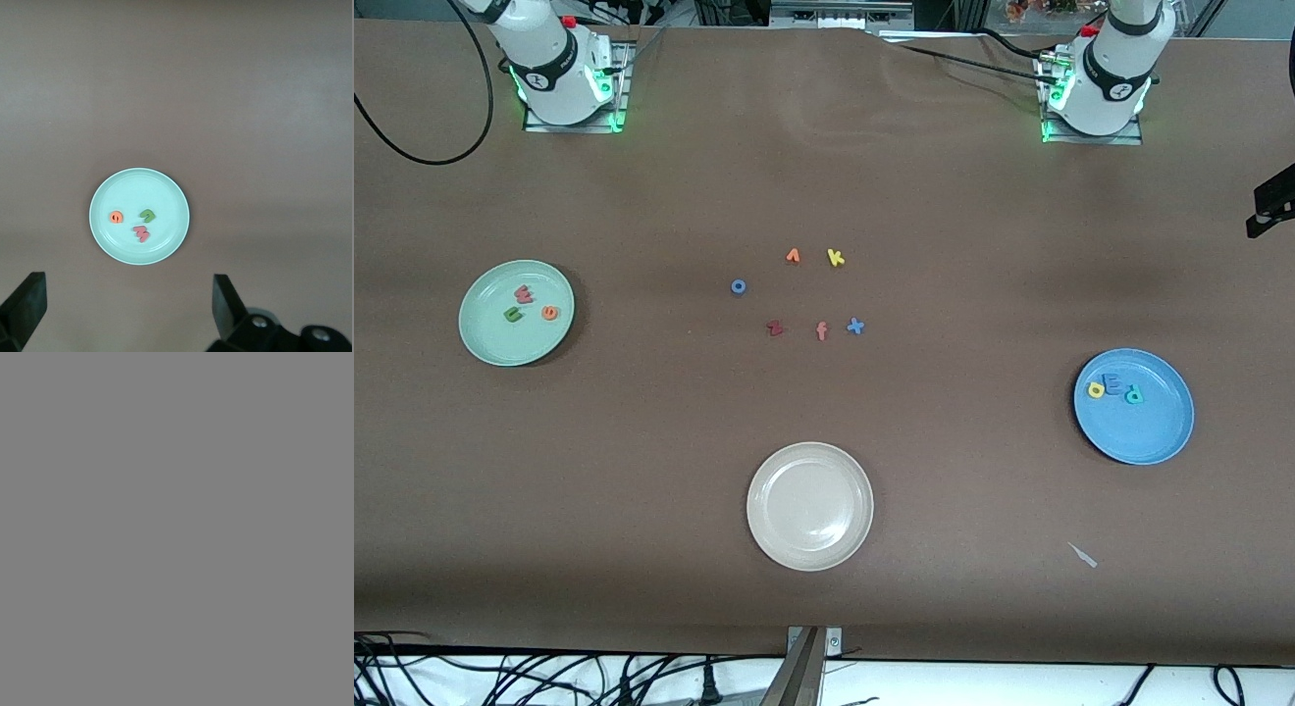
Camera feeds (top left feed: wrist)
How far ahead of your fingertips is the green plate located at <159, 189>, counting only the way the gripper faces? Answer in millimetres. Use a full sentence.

Counting only the direction the gripper points, the green plate located at <159, 189> is ahead of the jaw tips by 409 millimetres.

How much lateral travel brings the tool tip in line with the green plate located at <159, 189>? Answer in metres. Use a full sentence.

To line the gripper up with the green plate located at <159, 189>, it needs to move 0.032 metres right.

